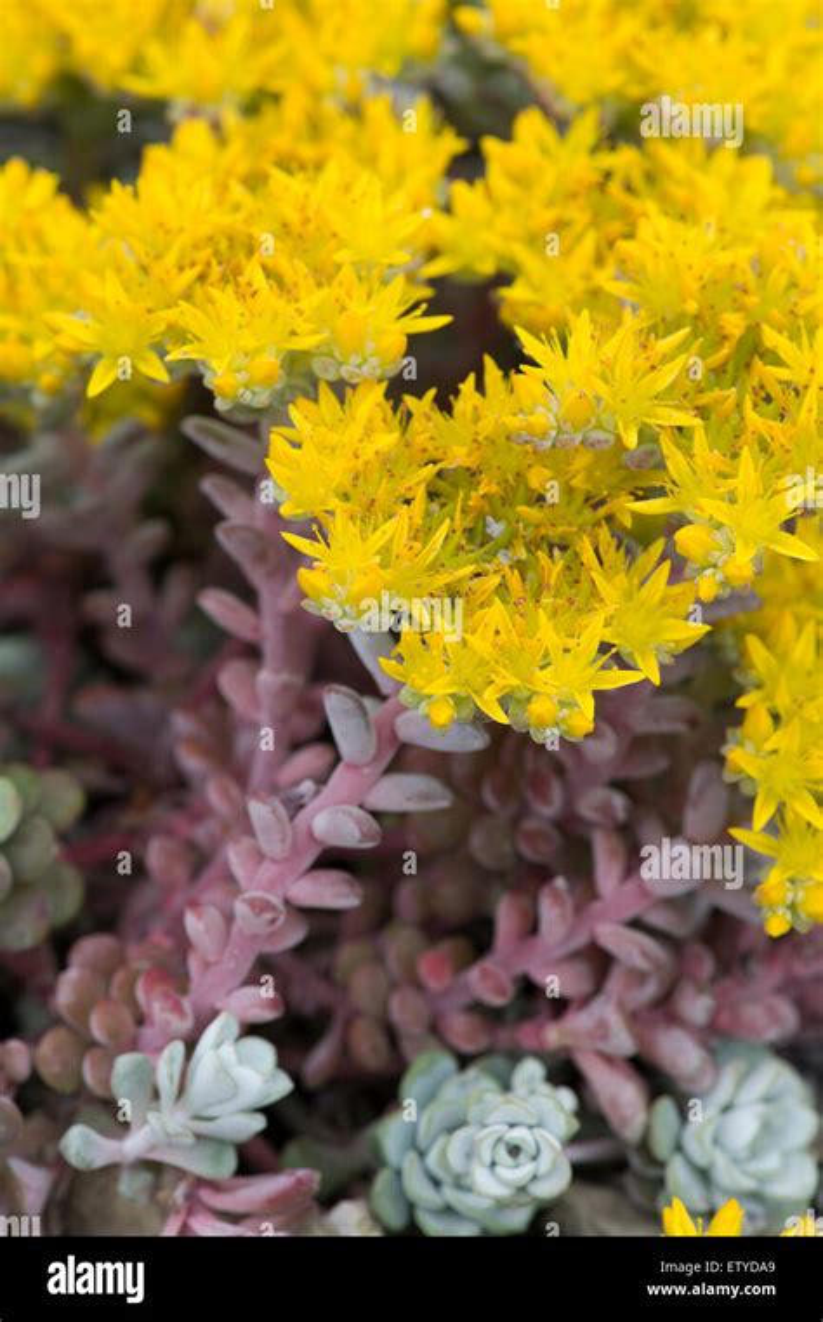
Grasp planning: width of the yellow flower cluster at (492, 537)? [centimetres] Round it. 5 cm.
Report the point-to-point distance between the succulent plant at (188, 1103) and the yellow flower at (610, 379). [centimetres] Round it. 10 cm.
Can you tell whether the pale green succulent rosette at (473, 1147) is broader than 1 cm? Yes.
